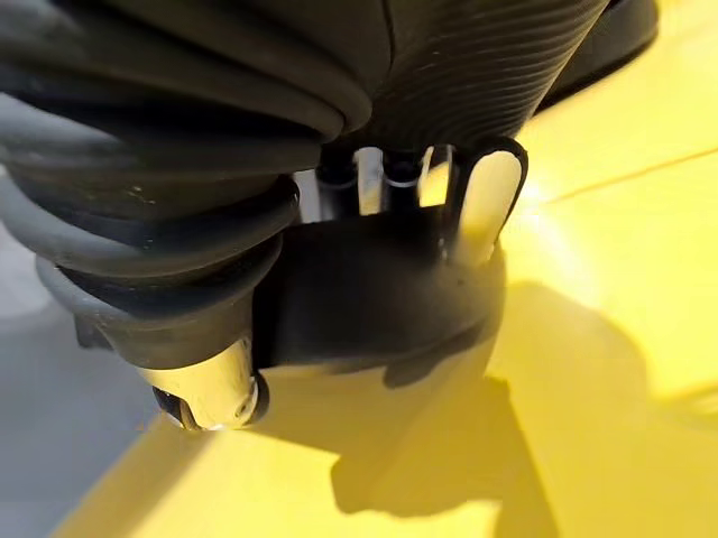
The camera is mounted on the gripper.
black plastic housing pixel = (370,291)
depth of the spot at (443,495) = 10.2 centimetres
